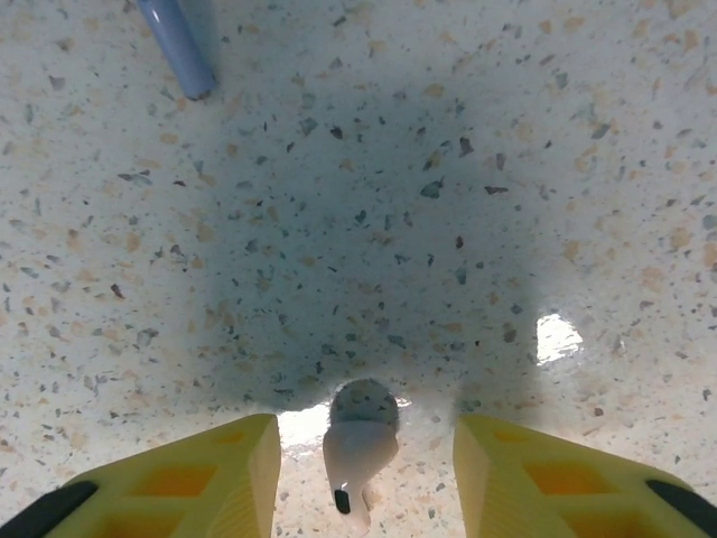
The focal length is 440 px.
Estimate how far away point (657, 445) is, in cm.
9.6
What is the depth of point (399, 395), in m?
0.10
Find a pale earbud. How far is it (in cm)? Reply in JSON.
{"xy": [360, 447], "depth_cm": 9.5}
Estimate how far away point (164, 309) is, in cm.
9.7
